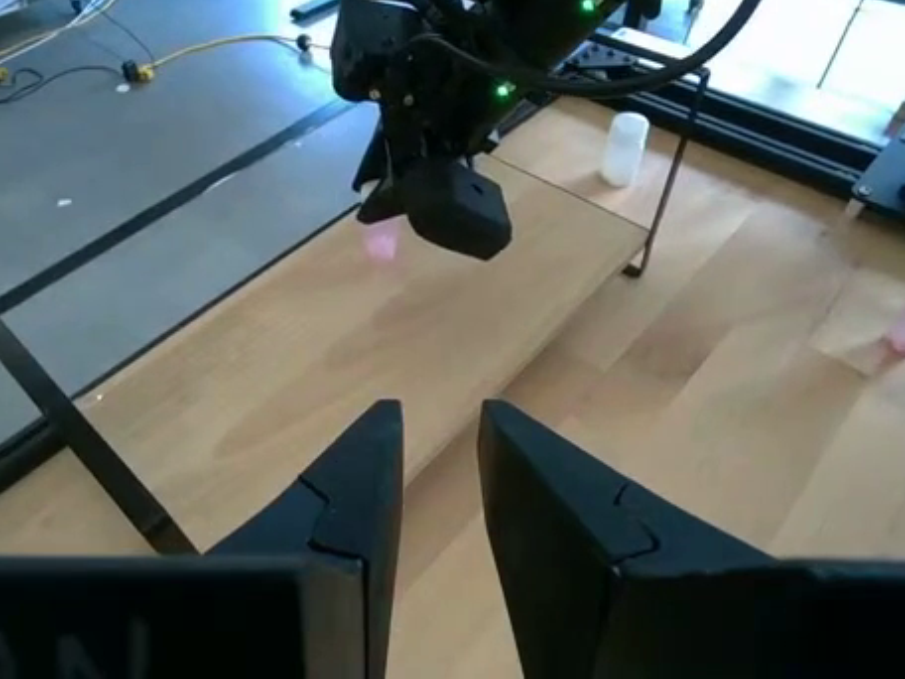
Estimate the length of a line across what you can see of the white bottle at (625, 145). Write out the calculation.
Actual size ~ 6.6 cm
Endpoints: (616, 186), (632, 114)
Apparent size = sqrt((632 - 616)**2 + (186 - 114)**2) = 74 px
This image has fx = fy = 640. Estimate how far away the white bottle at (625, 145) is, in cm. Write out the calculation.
Distance from the camera = focal length * actual size / apparent size = 640 * 6.6 / 74 = 57.1 cm
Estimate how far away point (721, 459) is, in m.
0.424
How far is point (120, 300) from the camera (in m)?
1.795
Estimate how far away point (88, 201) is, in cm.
212.4
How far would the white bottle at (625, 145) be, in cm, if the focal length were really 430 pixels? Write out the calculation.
Distance from the camera = focal length * actual size / apparent size = 430 * 6.6 / 74 = 38.4 cm
